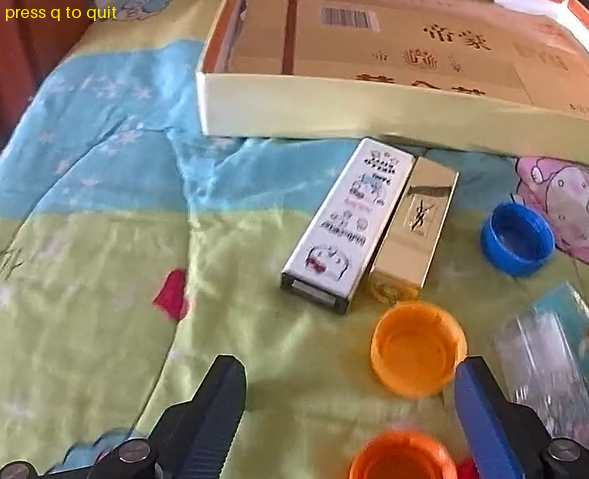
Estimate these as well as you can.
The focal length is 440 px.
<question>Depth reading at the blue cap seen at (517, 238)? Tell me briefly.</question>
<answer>The blue cap seen at (517, 238) sits about 6.5 inches away.</answer>
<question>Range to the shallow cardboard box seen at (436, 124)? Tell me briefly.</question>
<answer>7.3 inches or so.</answer>
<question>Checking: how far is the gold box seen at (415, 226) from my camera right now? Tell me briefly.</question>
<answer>The camera is 6.0 inches from the gold box seen at (415, 226).</answer>
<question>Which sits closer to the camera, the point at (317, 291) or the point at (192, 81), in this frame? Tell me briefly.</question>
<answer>I'd say the point at (317, 291).</answer>
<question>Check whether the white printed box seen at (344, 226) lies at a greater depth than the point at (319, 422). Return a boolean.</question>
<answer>True</answer>
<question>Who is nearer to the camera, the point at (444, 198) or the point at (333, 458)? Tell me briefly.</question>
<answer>The point at (333, 458) is closest.</answer>
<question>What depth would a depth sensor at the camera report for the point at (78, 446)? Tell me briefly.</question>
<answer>Around 4.5 inches.</answer>
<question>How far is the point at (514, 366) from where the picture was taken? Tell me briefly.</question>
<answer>Roughly 5.0 inches.</answer>
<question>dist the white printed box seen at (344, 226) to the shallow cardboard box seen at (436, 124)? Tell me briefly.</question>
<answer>My estimate is 2.9 inches.</answer>
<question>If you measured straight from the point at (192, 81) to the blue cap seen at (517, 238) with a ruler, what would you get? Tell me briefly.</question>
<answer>I get 6.9 inches.</answer>
